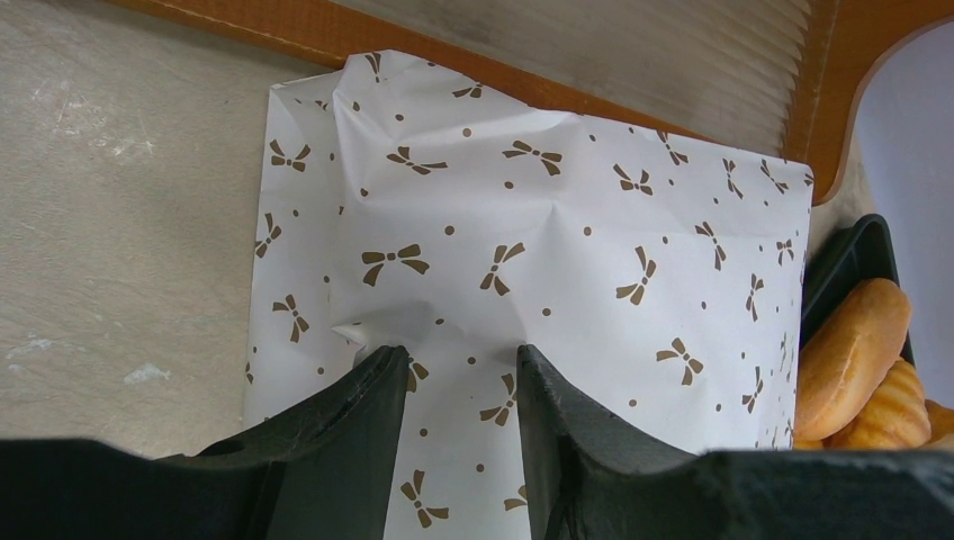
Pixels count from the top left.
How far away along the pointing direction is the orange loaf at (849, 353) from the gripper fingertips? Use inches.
5

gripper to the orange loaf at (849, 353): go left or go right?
right

